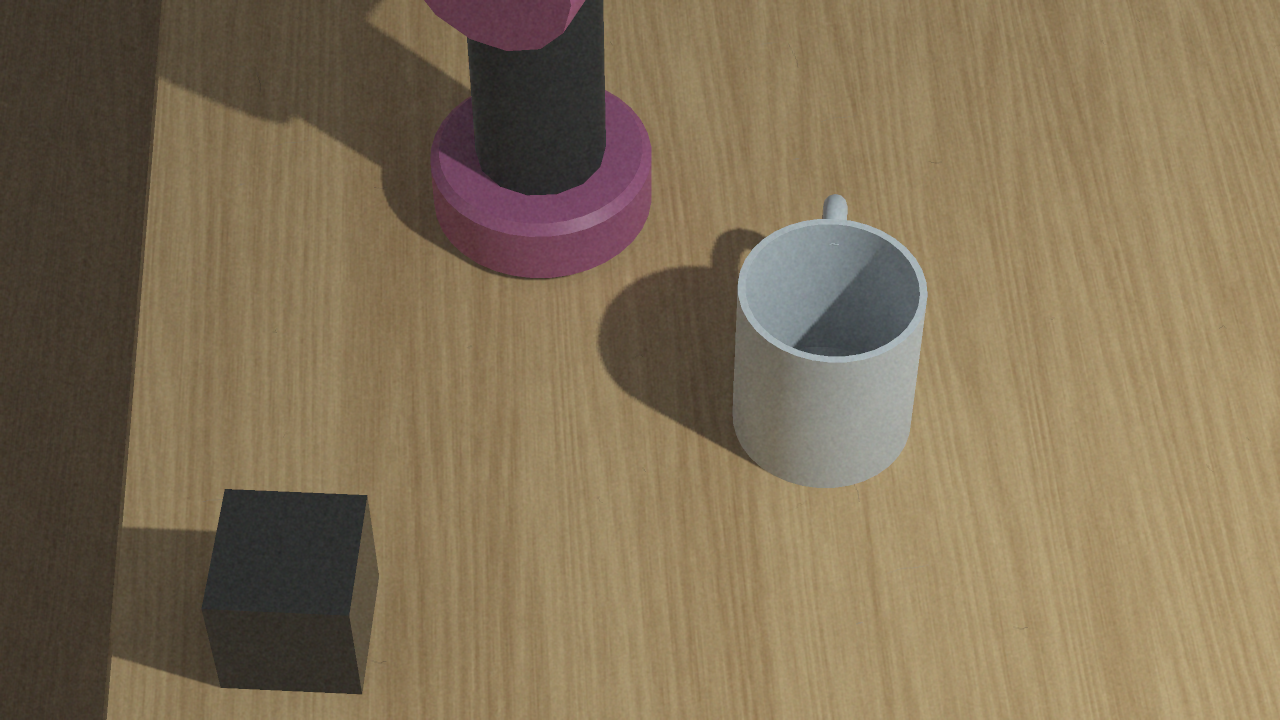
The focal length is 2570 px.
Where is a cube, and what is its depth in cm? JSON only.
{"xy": [291, 591], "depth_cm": 95.7}
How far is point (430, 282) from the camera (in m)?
1.125
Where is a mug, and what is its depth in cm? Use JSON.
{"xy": [827, 312], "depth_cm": 107.9}
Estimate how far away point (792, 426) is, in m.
1.027
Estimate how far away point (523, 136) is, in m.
1.082
